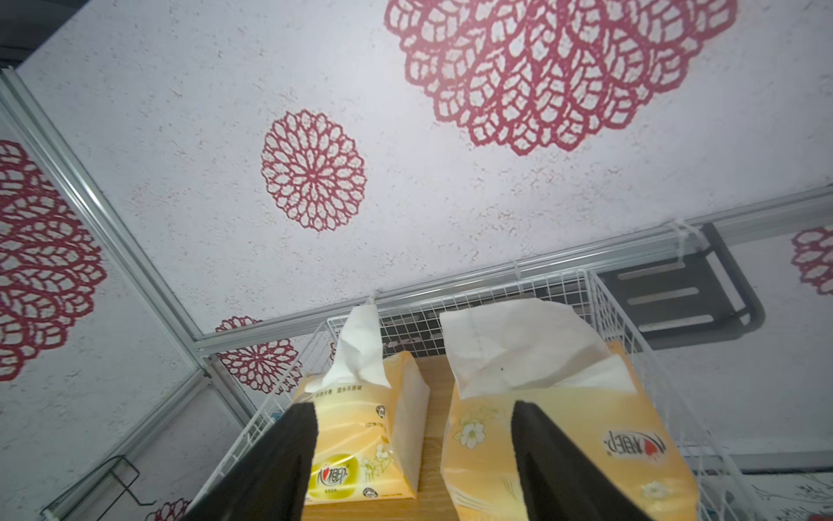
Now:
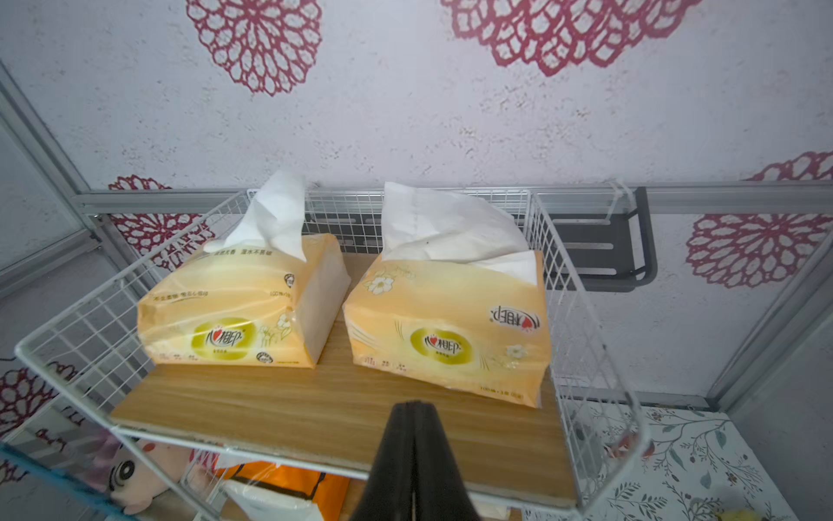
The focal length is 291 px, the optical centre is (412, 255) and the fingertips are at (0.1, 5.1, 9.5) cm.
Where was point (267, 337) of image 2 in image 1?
[369, 471]
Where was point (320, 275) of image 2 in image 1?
[404, 395]
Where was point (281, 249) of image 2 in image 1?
[369, 380]
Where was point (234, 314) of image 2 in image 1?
[338, 450]
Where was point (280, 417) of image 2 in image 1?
out of view
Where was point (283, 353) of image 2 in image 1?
[386, 486]
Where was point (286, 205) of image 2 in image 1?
[366, 337]
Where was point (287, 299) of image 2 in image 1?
[381, 429]
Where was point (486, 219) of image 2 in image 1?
[550, 323]
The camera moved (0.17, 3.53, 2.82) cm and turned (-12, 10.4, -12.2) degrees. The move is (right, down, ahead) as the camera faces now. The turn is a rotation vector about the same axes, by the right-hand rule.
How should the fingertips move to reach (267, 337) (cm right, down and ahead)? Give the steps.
Same point in image 1: (369, 471)
Lens distortion: small, but non-square pixels can throw off triangulation
Estimated depth ≈ 20.2 cm
Right of the camera ≈ -10.1 cm
Down from the camera ≈ 5.3 cm
Offset = (right, down, depth) - fingertips = (-10.1, 5.3, 20.2) - (0.1, 5.1, 9.5) = (-10.2, 0.2, 10.7) cm
If I closed now, would that point be between the fingertips? no
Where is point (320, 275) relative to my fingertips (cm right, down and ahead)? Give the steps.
Same point in image 1: (404, 395)
Lens distortion: small, but non-square pixels can throw off triangulation
Estimated depth ≈ 22.8 cm
Right of the camera ≈ -7.2 cm
Down from the camera ≈ 1.4 cm
Offset = (right, down, depth) - fingertips = (-7.2, 1.4, 22.8) - (0.1, 5.1, 9.5) = (-7.3, -3.7, 13.3) cm
If I closed now, would that point be between the fingertips? no
